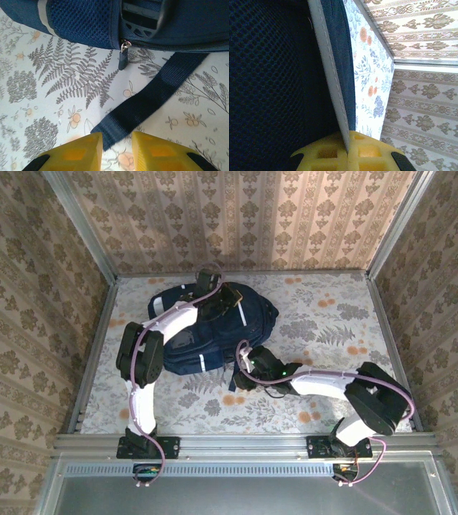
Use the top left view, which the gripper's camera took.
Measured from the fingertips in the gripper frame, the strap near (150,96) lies 3 cm right, 0 cm up and 5 cm forward.
